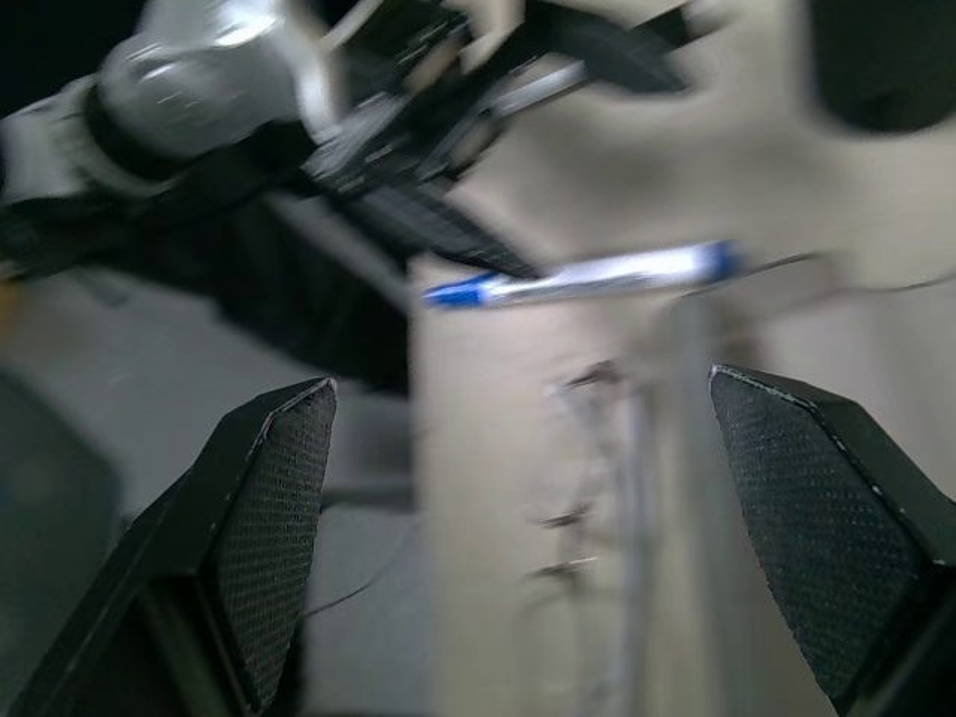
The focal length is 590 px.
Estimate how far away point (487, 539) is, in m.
0.214
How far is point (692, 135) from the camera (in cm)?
24.0
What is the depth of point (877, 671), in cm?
6.2
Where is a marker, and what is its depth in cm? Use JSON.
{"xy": [692, 265], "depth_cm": 21.6}
